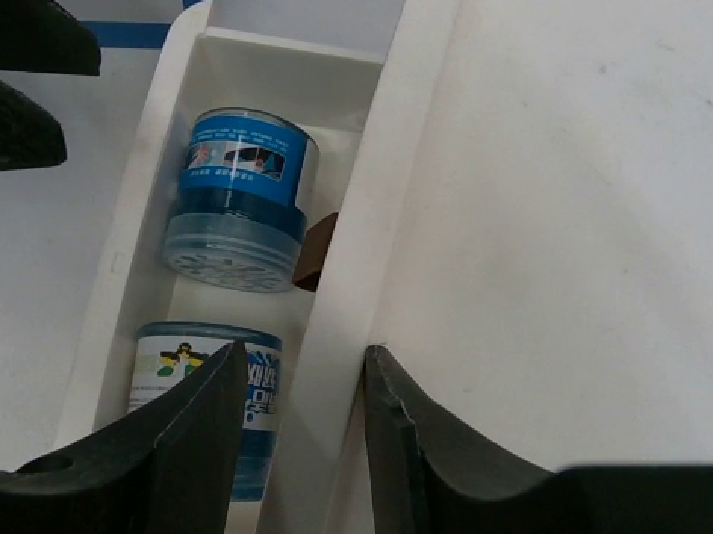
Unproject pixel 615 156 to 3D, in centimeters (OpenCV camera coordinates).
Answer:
(7.6, -3.2, 17.9)

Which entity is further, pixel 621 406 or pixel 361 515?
pixel 621 406

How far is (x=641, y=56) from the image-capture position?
188 mm

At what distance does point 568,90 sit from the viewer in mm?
183

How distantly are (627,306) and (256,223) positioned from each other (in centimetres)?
15.1

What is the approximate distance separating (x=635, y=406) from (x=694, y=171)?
0.238 ft

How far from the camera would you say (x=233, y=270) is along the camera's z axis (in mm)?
270

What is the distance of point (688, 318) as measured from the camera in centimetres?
16.8

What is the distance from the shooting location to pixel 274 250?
0.263 meters

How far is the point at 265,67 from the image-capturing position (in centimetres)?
29.2

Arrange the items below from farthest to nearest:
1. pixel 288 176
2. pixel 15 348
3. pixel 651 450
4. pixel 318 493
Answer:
pixel 15 348 → pixel 288 176 → pixel 651 450 → pixel 318 493

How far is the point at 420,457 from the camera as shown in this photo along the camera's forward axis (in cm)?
7.9

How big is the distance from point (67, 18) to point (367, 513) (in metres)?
0.202

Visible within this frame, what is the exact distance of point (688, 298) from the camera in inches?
6.66

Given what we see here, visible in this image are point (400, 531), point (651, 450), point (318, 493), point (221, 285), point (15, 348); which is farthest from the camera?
point (15, 348)

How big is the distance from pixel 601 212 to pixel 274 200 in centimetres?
13.9

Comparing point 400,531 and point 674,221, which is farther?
point 674,221

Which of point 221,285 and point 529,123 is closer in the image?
point 529,123

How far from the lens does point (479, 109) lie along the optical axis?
0.179m

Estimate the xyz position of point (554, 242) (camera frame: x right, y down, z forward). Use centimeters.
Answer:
(5.6, -0.7, 17.0)

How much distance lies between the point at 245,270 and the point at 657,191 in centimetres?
16.7

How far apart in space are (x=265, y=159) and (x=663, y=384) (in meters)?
0.177

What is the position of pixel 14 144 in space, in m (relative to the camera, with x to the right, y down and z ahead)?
(-0.094, -0.034, 0.159)
